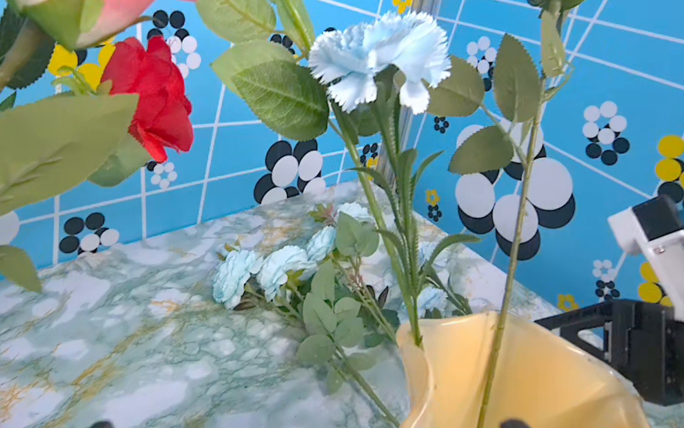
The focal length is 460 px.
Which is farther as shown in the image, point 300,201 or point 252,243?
point 300,201

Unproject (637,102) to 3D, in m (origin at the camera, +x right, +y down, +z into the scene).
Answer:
(0.393, -0.144, 0.653)

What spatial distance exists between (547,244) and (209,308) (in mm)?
545

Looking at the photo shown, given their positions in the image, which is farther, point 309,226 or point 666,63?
point 309,226

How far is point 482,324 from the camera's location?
305 mm

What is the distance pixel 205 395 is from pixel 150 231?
27.8cm

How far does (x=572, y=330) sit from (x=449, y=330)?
169 millimetres

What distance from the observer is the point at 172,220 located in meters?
0.681

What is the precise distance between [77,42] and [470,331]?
260 millimetres

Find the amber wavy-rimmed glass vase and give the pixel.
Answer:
(543, 390)

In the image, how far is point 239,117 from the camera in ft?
2.227

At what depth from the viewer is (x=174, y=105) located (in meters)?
0.276

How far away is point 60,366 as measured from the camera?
1.521ft

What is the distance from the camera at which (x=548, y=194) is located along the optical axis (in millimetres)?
766

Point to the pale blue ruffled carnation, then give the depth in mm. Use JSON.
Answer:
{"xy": [380, 59], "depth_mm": 222}

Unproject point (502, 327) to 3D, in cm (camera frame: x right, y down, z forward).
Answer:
(10.2, 6.8, 31.6)

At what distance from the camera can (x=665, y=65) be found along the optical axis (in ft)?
2.037

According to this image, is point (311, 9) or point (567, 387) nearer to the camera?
point (567, 387)

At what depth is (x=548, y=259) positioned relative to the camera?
2.597 feet
